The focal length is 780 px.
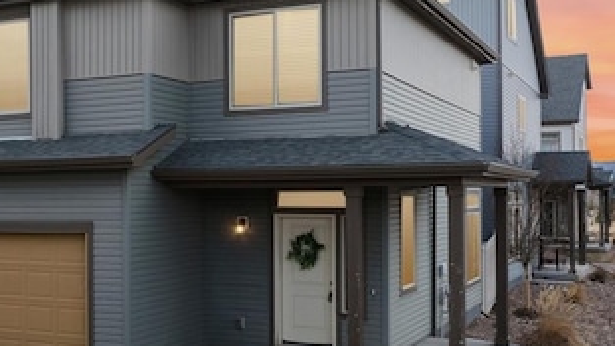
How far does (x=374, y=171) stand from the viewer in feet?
34.3

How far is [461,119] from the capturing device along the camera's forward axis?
689 inches

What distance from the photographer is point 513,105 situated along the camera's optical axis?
24959 mm

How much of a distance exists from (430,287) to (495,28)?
10.4 m

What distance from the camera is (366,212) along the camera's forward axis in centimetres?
1212

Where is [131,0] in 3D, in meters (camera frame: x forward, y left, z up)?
(11.75, 2.69, 2.64)

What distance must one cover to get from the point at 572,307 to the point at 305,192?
8757 mm

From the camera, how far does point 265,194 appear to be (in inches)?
490

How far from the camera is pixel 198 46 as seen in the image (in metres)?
12.8

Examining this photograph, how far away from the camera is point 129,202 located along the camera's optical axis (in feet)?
35.9

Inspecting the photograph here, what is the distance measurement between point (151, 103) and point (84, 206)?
1882 millimetres

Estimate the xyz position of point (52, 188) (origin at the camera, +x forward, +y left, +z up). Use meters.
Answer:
(11.35, 3.83, -0.23)

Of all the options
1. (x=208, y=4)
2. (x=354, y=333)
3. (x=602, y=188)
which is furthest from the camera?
(x=602, y=188)

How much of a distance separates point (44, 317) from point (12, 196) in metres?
1.93

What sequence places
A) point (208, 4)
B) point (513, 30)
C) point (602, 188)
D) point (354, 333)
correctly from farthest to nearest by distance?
point (602, 188)
point (513, 30)
point (208, 4)
point (354, 333)

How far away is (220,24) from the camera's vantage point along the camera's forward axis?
1264 cm

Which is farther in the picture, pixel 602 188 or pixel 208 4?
pixel 602 188

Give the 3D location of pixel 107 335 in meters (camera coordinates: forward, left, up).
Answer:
(10.98, 2.88, -2.35)

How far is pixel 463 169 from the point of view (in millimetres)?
10256

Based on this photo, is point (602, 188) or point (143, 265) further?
point (602, 188)

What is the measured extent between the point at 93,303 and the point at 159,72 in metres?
3.66

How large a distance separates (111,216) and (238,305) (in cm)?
276

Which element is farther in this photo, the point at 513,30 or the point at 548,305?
the point at 513,30
